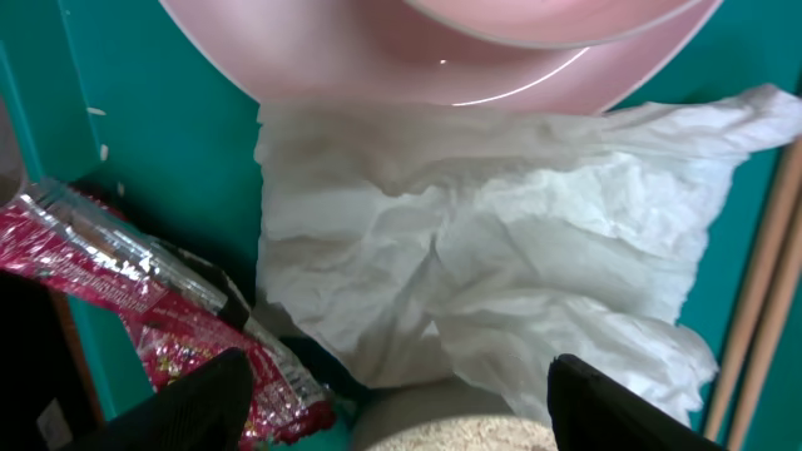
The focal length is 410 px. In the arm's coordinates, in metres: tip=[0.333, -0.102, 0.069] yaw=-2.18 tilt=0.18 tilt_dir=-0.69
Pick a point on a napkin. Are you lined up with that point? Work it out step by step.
Napkin: at (503, 276)
Going straight down, the gripper lands at: (397, 287)
Offset right in the picture ≈ 0.035 m
Offset up in the picture ≈ 0.006 m
Picture right, in the arm's axes = (cos(yaw), sin(yaw)) = (cos(-2.18), sin(-2.18)) = (-0.572, -0.820)
Picture up, in the arm's axes = (-sin(yaw), cos(yaw)) = (0.820, -0.572)
Move = offset right · picture right + offset up · picture up = 0.035 · (-0.572, -0.820) + 0.006 · (0.820, -0.572) = (-0.015, -0.032) m
Goal = tip + move = (0.333, -0.102) + (-0.015, -0.032) = (0.318, -0.134) m
Distance to move = √((-0.015)² + (-0.032)²) = 0.035 m
Lined up (within 0.02 m)? 0.035 ≥ 0.02, so no
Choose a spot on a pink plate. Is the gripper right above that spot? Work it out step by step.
Pink plate: at (437, 63)
Going straight down, the gripper lands at: (397, 287)
Offset right in the picture ≈ 0.013 m
Offset up in the picture ≈ 0.074 m
Picture right, in the arm's axes = (cos(yaw), sin(yaw)) = (cos(-2.18), sin(-2.18)) = (-0.572, -0.820)
Picture up, in the arm's axes = (-sin(yaw), cos(yaw)) = (0.820, -0.572)
Move = offset right · picture right + offset up · picture up = 0.013 · (-0.572, -0.820) + 0.074 · (0.820, -0.572) = (0.053, -0.053) m
Goal = tip + move = (0.333, -0.102) + (0.053, -0.053) = (0.386, -0.155) m
Distance to move = √(0.053² + (-0.053)²) = 0.075 m
Lined up (within 0.02 m)? 0.075 ≥ 0.02, so no
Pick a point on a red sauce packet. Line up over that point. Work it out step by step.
Red sauce packet: at (113, 295)
Going straight down, the gripper lands at: (397, 287)
Offset right in the picture ≈ -0.094 m
Offset up in the picture ≈ -0.001 m
Picture right, in the arm's axes = (cos(yaw), sin(yaw)) = (cos(-2.18), sin(-2.18)) = (-0.572, -0.820)
Picture up, in the arm's axes = (-sin(yaw), cos(yaw)) = (0.820, -0.572)
Move = offset right · picture right + offset up · picture up = -0.094 · (-0.572, -0.820) + (-0.001) · (0.820, -0.572) = (0.053, 0.078) m
Goal = tip + move = (0.333, -0.102) + (0.053, 0.078) = (0.386, -0.024) m
Distance to move = √(0.053² + 0.078²) = 0.094 m
Lined up before moving (within 0.02 m)? 0.094 ≥ 0.02, so no
